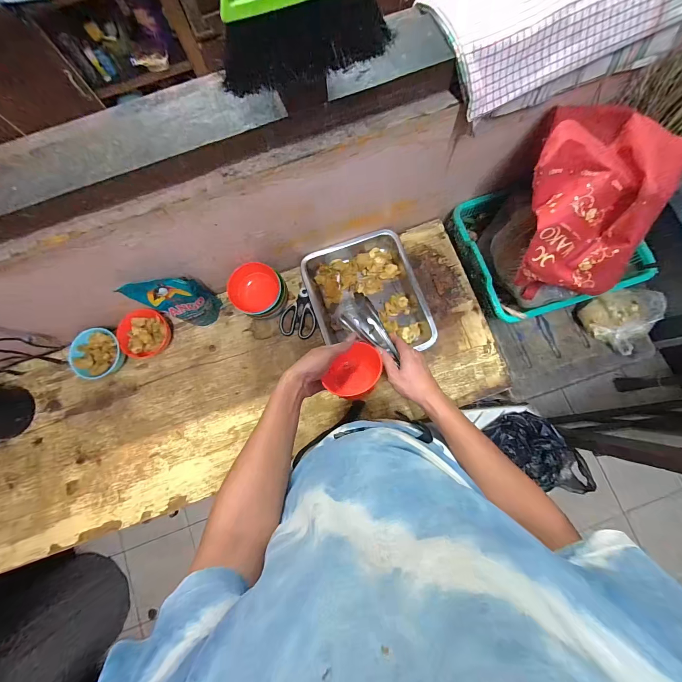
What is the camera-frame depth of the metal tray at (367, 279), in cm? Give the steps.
Edges: (380, 230), (423, 351)
Actual size across the view ≈ 30.1 cm
Size in the image = √((423 − 380)² + (351 − 230)²) = 128 px
Focal length ≈ 310 px
Depth = focal length × actual size ÷ size in the image = 310 × 30.1 ÷ 128 = 72.9 cm
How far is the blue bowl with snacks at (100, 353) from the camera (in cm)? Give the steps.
Edges: (67, 355), (125, 355)
Actual size across the view ≈ 13.2 cm
Size in the image = 125 − 67 = 58 px
Depth = focal length × actual size ÷ size in the image = 310 × 13.2 ÷ 58 = 70.6 cm
